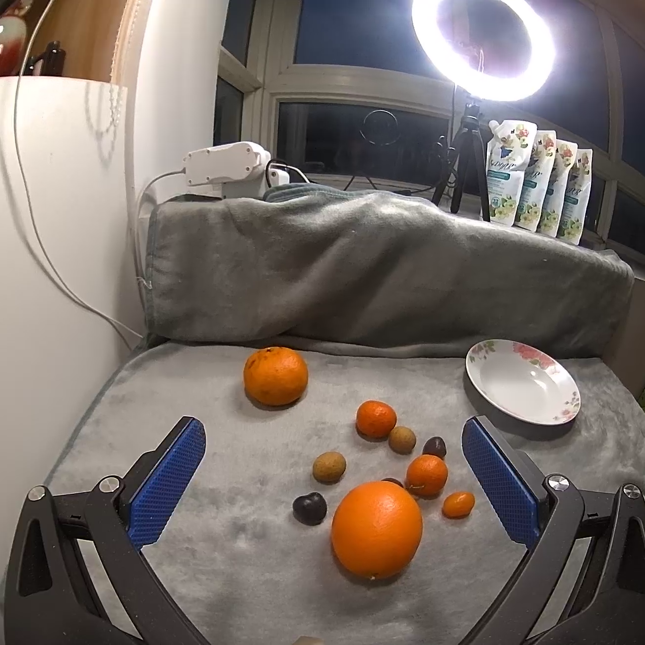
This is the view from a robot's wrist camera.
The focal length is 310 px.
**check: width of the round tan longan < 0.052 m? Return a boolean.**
true

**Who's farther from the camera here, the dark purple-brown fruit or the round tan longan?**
round tan longan

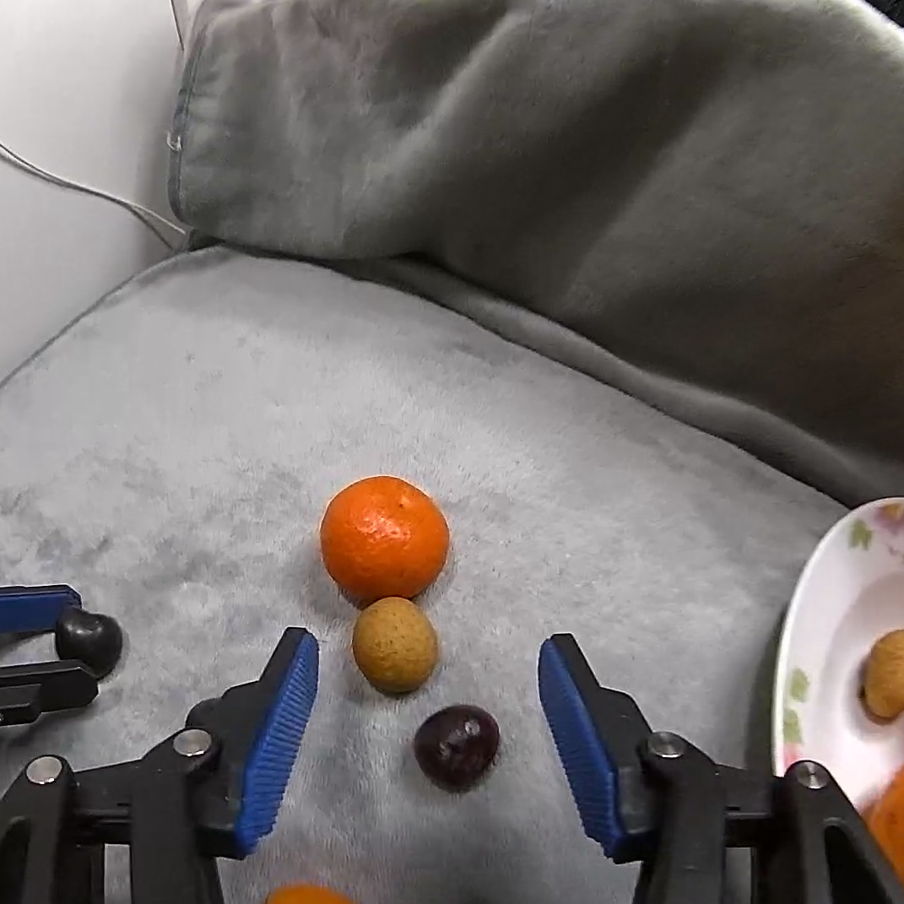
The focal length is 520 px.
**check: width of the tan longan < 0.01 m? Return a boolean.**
false

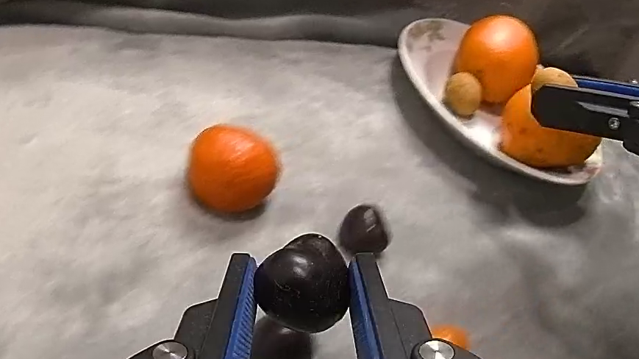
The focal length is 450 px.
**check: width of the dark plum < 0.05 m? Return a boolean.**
true

